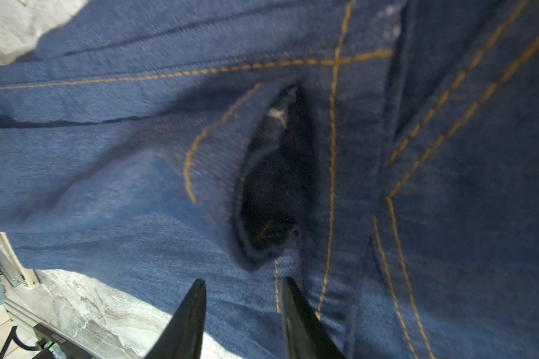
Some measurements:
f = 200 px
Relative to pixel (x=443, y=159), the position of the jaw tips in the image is lower.
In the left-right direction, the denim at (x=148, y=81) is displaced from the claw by 5.0 centimetres left.
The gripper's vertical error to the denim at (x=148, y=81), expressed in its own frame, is 8.1 centimetres up.
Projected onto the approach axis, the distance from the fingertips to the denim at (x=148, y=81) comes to 4.9 centimetres.
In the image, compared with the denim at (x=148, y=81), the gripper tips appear lower.
